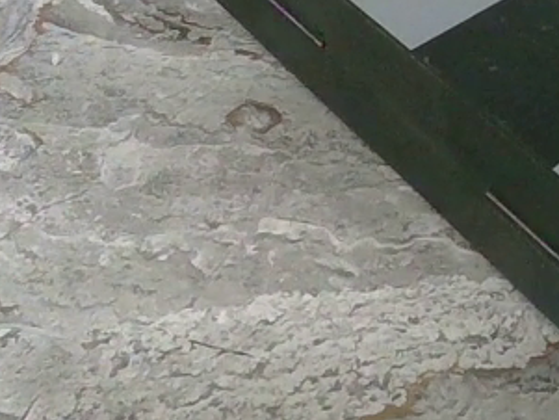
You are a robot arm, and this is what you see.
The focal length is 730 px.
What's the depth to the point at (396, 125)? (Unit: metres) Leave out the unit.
0.172
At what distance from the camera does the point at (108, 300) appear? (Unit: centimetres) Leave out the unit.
16.6
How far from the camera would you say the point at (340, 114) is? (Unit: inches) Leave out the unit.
7.6
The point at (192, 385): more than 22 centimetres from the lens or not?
No
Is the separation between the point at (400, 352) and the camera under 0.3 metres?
Yes
